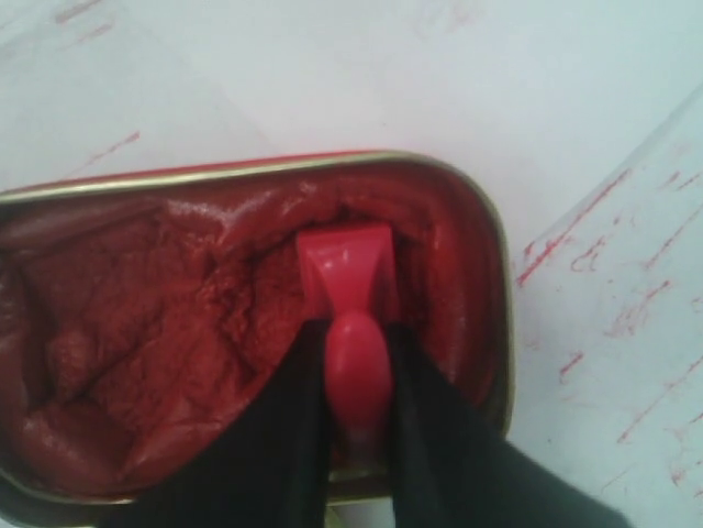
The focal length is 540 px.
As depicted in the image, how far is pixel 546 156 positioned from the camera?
112 mm

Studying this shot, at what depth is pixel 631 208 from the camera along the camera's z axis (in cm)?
11.5

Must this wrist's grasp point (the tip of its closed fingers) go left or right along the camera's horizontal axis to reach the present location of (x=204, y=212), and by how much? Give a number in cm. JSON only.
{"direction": "left", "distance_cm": 3.0}

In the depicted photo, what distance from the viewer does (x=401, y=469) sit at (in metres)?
0.087

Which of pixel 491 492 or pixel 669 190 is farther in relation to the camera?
pixel 669 190

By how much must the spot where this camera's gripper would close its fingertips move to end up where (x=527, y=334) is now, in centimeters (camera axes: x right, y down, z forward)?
(3.8, -1.2, 0.2)

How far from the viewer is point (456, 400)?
8.6 centimetres

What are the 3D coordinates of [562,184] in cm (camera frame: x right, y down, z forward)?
(4.4, -1.1, 11.3)

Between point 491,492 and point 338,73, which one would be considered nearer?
point 491,492

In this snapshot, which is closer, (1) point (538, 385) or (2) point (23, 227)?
(2) point (23, 227)

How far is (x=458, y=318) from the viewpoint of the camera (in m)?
0.115

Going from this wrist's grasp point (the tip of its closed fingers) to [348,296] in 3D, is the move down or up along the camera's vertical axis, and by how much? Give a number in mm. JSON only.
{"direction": "up", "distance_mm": 23}

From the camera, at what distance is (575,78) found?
108 mm

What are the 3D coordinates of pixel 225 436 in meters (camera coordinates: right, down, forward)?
(-0.018, 0.028, 0.077)

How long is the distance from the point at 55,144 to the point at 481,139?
8.5 cm

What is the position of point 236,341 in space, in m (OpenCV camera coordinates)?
(-0.024, 0.021, 0.113)

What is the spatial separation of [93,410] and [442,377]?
7.4cm

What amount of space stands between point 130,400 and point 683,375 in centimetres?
12.3

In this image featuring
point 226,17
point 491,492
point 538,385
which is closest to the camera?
point 491,492

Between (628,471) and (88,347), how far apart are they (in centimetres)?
12.6

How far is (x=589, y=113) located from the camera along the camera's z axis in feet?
0.361

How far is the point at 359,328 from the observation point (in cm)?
9.3

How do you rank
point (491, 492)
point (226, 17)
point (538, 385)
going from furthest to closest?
1. point (538, 385)
2. point (226, 17)
3. point (491, 492)

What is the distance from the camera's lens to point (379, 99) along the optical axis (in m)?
0.108

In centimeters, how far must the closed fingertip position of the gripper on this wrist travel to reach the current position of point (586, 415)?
5.5

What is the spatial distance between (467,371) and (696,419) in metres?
0.059

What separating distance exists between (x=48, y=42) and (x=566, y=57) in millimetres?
99
